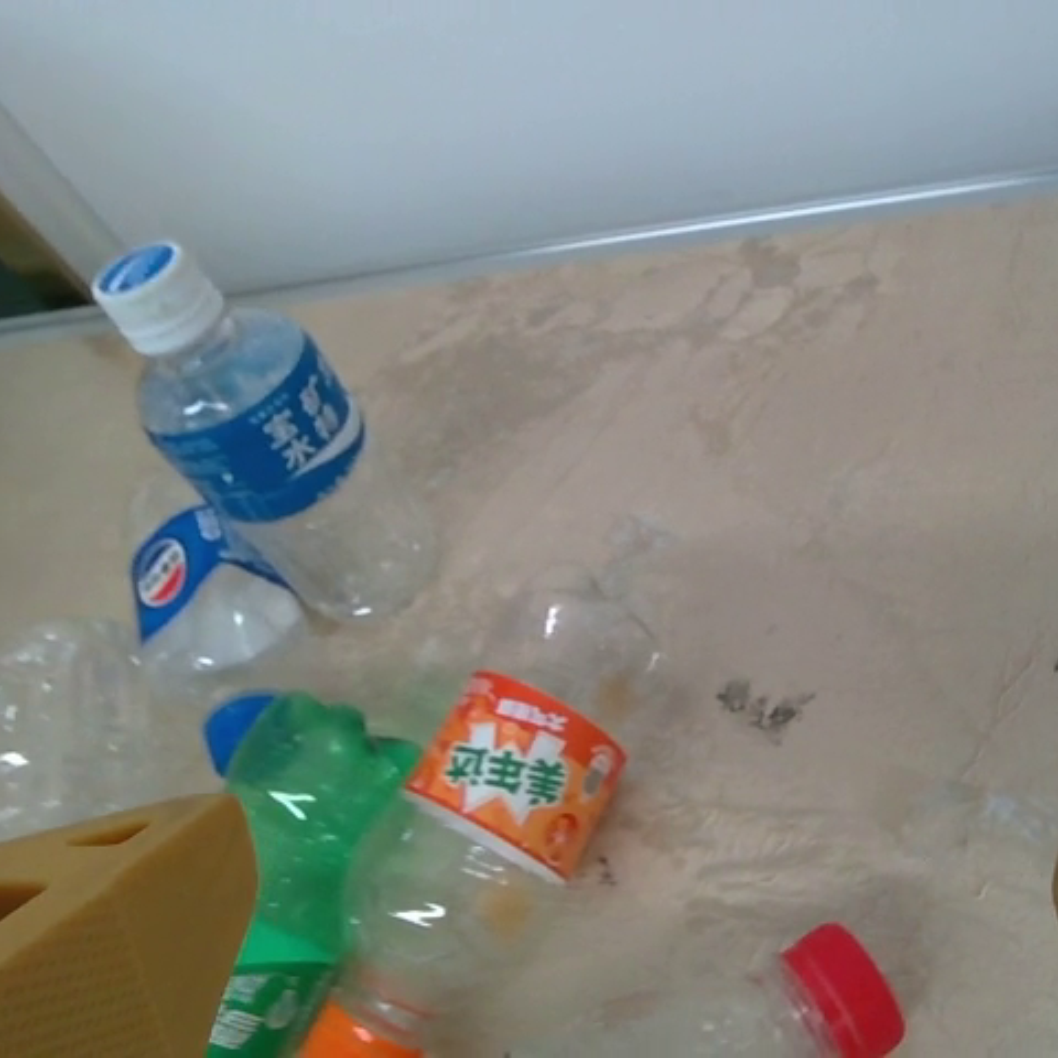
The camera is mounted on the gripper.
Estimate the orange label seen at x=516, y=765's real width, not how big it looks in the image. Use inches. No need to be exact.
2
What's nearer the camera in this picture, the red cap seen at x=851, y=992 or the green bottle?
red cap
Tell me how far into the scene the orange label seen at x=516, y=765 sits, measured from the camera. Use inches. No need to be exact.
10
